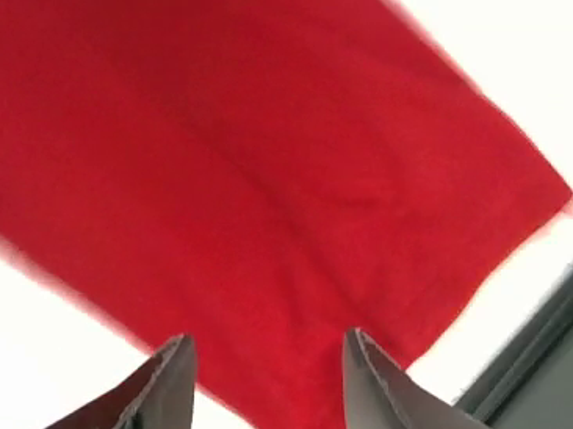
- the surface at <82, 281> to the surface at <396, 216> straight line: 0.17 metres
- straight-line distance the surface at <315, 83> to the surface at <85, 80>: 0.11 metres
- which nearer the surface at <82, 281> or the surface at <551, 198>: the surface at <82, 281>
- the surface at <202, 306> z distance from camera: 0.33 metres
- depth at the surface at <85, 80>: 0.30 metres
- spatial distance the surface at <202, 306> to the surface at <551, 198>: 0.22 metres
